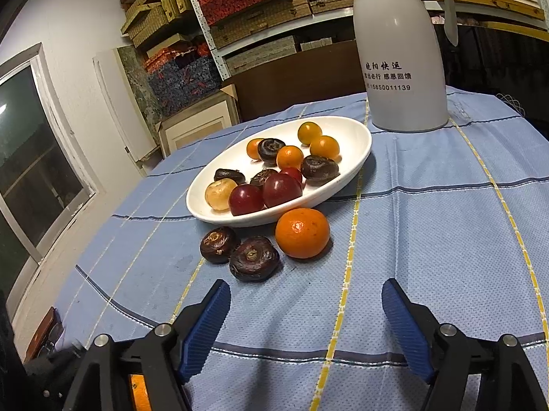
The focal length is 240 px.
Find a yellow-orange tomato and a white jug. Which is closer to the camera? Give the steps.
Yellow-orange tomato: at (325, 146), depth ≈ 27.9 cm
White jug: at (398, 48), depth ≈ 24.6 cm
Comparison: 24.6 < 27.9
Answer: white jug
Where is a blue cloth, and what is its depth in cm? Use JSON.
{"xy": [435, 227], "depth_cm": 18.3}
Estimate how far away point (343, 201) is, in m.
0.248
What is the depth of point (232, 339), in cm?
16.1
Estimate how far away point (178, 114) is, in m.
1.199
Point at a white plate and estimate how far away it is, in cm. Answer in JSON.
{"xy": [353, 137], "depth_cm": 30.5}
